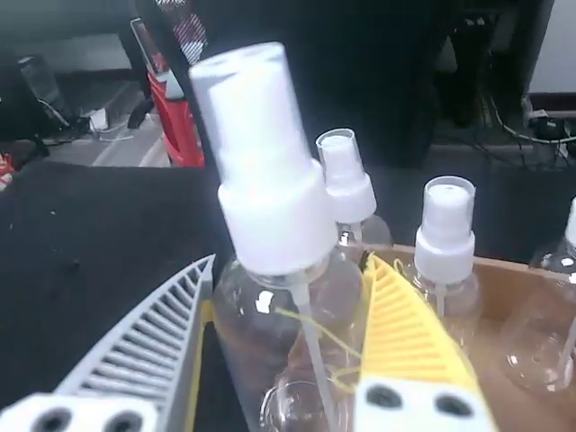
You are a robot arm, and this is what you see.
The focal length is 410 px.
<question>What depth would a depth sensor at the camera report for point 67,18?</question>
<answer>157.5 centimetres</answer>
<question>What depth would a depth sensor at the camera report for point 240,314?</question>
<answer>10.9 centimetres</answer>
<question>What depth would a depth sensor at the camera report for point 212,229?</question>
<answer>37.9 centimetres</answer>
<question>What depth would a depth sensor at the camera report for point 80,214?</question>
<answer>42.9 centimetres</answer>
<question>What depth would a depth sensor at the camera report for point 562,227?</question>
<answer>32.1 centimetres</answer>
